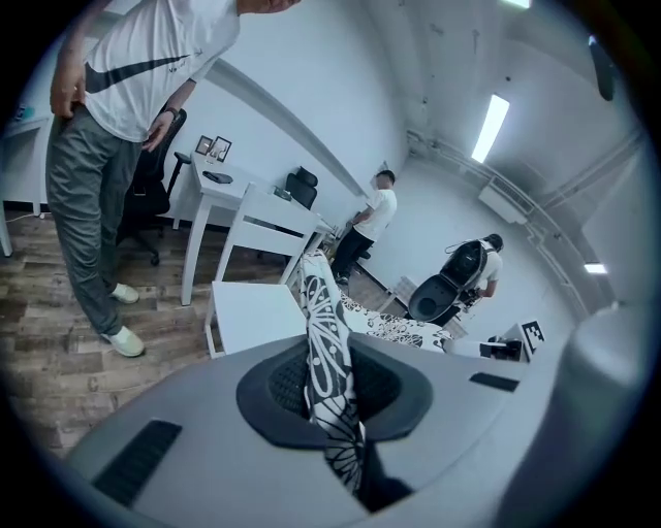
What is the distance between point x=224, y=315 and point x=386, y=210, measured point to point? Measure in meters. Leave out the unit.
1.75
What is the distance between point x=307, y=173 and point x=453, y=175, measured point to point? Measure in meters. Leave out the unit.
2.95
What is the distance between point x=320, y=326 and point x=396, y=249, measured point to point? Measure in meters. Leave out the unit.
3.18
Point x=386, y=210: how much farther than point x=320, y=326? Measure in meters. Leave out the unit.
1.57
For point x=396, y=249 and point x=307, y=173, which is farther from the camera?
point x=396, y=249
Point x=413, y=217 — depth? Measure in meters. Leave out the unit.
2.82
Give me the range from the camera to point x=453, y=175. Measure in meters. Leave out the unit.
2.41
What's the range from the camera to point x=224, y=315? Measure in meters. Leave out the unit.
0.45
